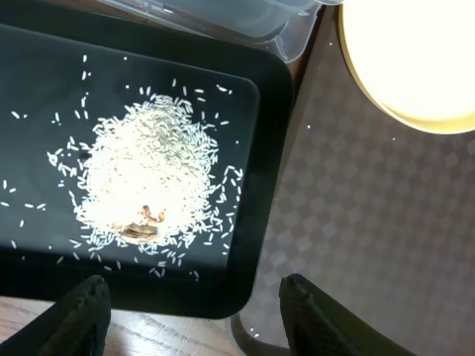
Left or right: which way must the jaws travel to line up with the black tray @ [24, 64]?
Left.

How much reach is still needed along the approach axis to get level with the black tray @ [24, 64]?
0.165 metres.

